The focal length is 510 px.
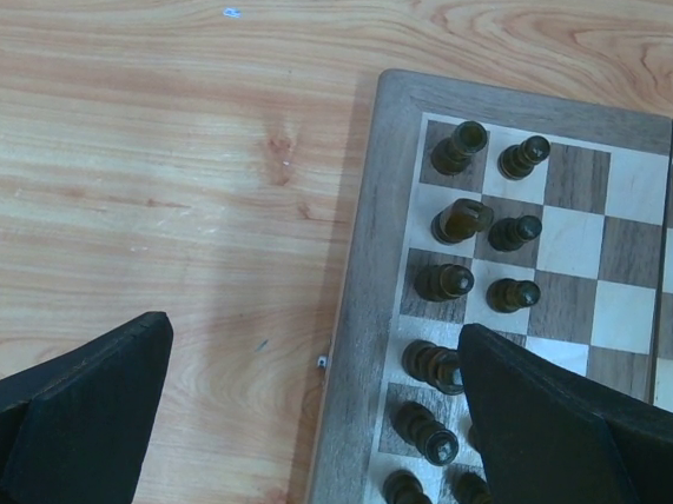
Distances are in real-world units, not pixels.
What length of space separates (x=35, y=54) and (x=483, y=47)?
0.758ft

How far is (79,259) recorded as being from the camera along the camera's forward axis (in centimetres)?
24.2

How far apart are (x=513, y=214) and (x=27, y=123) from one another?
240 mm

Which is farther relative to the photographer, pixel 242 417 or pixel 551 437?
pixel 242 417

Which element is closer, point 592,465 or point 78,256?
point 592,465

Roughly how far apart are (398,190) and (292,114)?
0.070m

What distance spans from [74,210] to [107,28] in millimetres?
95

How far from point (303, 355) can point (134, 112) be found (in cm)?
14.8

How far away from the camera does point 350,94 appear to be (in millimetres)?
265

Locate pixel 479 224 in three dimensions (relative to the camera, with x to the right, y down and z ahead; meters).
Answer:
(0.055, -0.011, 0.201)

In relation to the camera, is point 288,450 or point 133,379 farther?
point 288,450

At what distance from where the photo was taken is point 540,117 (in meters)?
0.245

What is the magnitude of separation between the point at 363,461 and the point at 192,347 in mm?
96

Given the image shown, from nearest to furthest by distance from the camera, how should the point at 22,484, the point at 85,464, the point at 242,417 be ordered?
the point at 22,484 < the point at 85,464 < the point at 242,417

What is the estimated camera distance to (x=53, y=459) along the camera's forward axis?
3.28 inches

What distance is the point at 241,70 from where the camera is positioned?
0.855ft

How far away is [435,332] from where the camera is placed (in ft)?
0.752

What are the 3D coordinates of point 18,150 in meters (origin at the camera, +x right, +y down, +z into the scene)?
(-0.158, -0.051, 0.245)

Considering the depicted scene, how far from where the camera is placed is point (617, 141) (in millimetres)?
247

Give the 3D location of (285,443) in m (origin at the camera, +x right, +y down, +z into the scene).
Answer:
(-0.025, 0.092, 0.241)

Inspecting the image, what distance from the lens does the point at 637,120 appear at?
249mm

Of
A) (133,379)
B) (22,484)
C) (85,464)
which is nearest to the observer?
(22,484)

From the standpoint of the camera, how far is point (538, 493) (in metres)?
0.094
